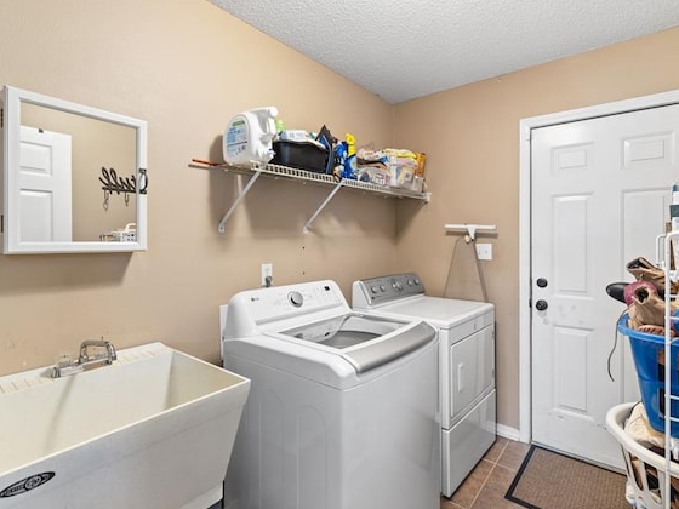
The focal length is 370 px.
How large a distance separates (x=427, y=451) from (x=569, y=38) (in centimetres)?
228

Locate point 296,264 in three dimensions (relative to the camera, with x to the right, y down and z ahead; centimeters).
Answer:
(-25, 6, 217)

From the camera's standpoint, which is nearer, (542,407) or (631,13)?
(631,13)

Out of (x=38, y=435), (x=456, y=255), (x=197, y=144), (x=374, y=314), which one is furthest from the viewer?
(x=456, y=255)

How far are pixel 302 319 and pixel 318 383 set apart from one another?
583 millimetres

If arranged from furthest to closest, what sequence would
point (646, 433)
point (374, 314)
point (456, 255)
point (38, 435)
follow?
point (456, 255) > point (374, 314) > point (38, 435) > point (646, 433)

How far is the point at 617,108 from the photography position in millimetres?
2017

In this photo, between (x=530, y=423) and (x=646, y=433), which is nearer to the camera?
(x=646, y=433)

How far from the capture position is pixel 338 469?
124cm

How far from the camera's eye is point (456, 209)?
2.66 metres

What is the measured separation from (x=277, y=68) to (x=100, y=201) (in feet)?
3.98

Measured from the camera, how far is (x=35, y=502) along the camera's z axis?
82 centimetres

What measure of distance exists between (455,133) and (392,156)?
1.89 ft

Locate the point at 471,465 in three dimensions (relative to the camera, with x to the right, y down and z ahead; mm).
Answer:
(764, 1225, 2089)

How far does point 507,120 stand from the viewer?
2408 mm

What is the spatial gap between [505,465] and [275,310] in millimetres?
1668

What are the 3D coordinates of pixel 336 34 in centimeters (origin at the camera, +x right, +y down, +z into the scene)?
(-1, -120, 199)

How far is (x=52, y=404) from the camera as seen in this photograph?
1.19 metres

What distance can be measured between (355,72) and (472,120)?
888 millimetres

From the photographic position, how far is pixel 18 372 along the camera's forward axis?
1238mm

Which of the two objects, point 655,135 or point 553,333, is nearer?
point 655,135

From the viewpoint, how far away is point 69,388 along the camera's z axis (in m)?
1.23

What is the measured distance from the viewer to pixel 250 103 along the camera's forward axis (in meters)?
1.92
